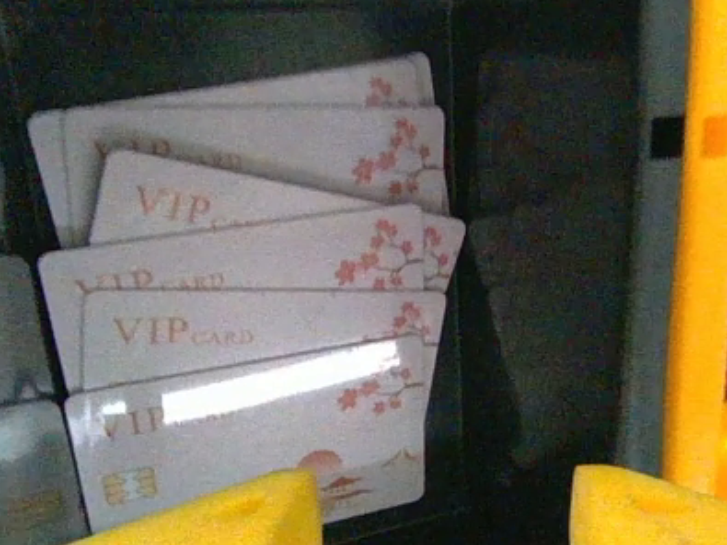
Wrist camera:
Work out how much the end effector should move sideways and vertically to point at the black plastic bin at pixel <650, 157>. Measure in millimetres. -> right 34 mm, up 31 mm
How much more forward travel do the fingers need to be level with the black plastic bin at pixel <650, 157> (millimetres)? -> 43 mm
